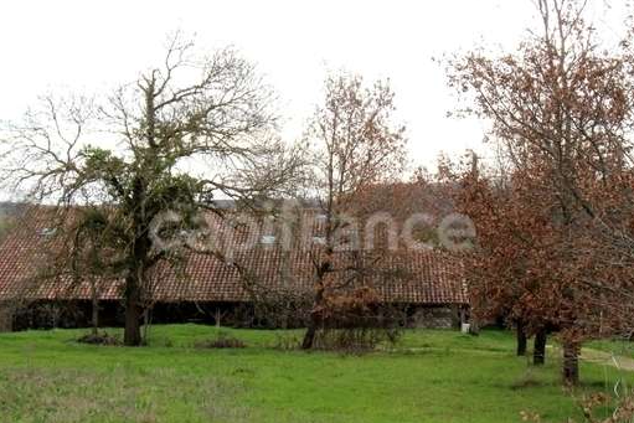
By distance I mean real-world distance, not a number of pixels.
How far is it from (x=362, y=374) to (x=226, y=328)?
16.6m

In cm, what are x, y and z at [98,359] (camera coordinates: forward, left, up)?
(2130, 558, -377)

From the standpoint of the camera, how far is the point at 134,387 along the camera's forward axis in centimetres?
1501

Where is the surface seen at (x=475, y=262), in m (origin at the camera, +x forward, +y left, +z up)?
(16.12, -3.08, -0.98)

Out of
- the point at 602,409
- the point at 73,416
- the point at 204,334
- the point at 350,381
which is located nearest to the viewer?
the point at 73,416

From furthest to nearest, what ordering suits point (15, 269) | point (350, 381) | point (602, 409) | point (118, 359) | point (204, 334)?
point (15, 269) > point (204, 334) > point (118, 359) > point (350, 381) > point (602, 409)

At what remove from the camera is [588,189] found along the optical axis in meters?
11.5

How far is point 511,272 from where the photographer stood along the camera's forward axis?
15149 millimetres

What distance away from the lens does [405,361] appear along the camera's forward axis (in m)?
22.6

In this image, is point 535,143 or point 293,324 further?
point 293,324

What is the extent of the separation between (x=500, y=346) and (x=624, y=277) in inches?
804

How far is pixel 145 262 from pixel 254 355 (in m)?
5.26

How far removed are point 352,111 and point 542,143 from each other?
14.0 meters

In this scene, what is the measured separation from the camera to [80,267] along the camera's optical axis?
25.1 meters

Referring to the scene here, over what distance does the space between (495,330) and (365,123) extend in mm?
18729

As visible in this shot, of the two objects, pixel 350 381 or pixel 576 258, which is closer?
pixel 576 258

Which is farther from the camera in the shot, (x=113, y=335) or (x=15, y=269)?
(x=15, y=269)

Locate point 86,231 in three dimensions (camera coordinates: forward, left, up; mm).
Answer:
(25262, 7031, -602)

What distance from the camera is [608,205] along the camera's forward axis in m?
11.4

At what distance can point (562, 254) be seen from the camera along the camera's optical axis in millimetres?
12632

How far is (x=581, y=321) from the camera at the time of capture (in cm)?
1190

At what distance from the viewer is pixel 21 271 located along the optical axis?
116 ft

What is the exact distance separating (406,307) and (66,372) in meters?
15.4
